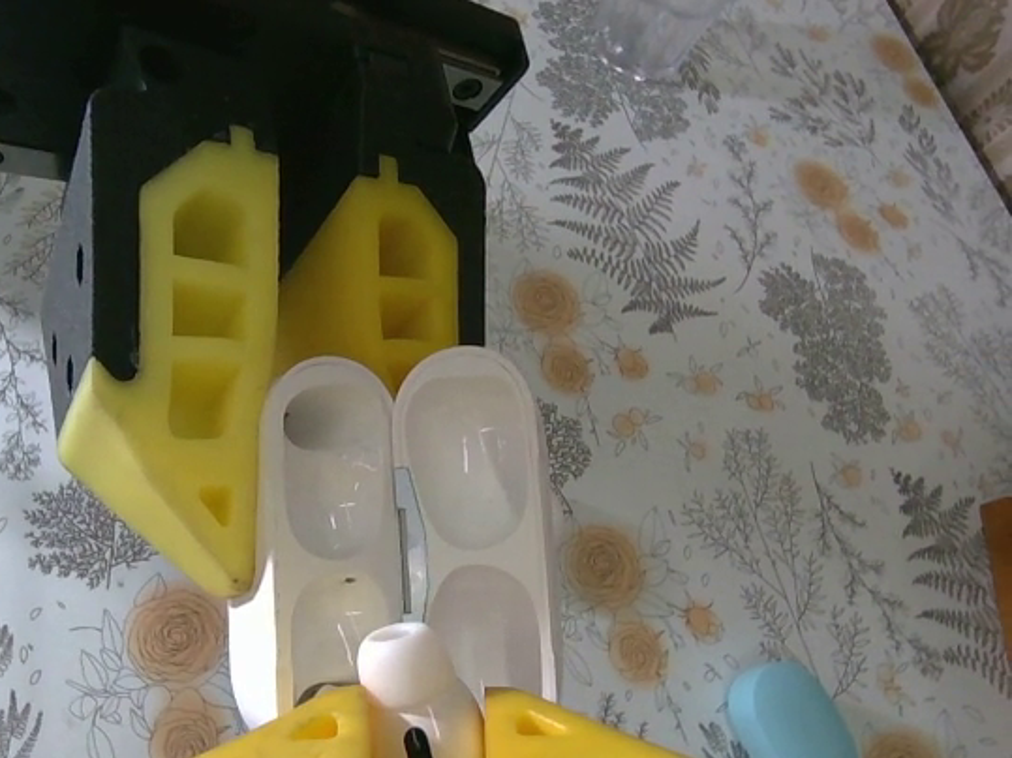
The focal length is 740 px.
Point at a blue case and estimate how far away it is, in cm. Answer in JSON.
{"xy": [791, 728], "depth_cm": 31.2}
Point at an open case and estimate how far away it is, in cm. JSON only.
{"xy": [459, 471], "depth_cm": 10.6}
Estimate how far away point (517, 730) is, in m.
0.080
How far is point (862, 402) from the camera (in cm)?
42.4
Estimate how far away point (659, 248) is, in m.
0.437
